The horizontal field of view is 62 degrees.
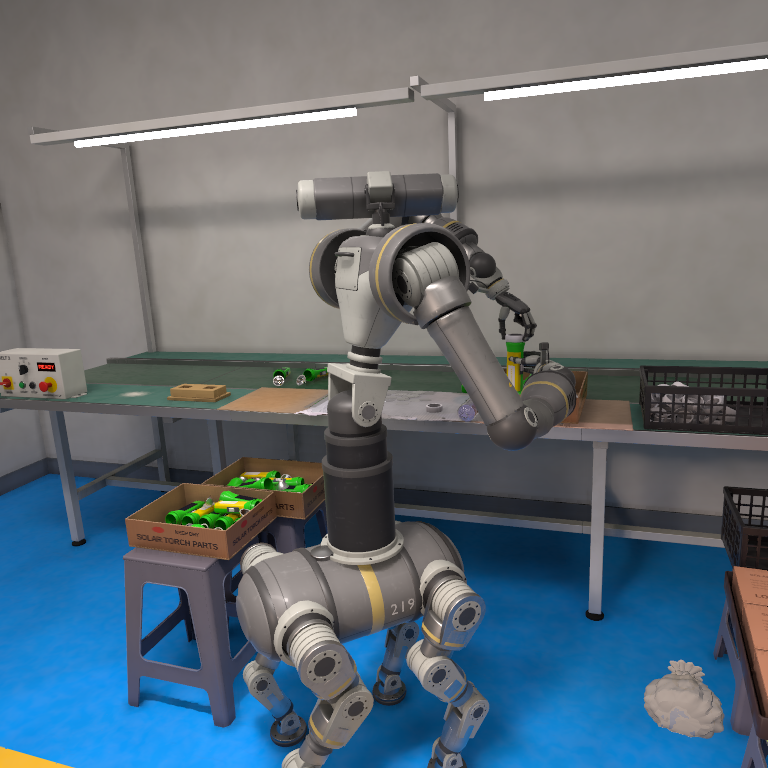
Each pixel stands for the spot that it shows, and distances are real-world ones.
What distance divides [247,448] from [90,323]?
110.6 cm

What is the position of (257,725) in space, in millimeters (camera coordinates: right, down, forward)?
(-347, 936, 1735)

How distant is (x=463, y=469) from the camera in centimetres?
291.9

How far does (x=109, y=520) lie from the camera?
3083mm

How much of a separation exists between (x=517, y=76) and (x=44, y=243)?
8.748ft

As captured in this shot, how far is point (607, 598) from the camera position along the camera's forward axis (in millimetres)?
2241

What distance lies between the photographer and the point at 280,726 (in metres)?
1.674

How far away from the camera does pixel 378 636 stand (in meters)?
2.093

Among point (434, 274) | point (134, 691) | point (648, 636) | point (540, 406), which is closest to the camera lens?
point (434, 274)

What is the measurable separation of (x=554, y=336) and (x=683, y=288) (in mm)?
517

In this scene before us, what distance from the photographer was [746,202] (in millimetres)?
2315

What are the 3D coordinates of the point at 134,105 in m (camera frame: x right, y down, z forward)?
(-1.192, -1.330, 3.024)

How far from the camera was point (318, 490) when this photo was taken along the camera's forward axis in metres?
2.011

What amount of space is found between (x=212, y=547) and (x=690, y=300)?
77.27 inches

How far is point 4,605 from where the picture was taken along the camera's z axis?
2.386 metres

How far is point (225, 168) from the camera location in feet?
9.675

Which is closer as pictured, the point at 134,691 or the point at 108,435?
the point at 134,691

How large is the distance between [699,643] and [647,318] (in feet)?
3.934

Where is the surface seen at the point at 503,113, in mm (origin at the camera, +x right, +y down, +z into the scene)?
(473, -1071, 2508)

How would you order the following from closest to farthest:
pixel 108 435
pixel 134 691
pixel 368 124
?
pixel 134 691
pixel 368 124
pixel 108 435

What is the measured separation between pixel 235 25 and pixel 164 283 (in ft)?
4.052

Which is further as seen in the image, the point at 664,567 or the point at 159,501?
the point at 664,567
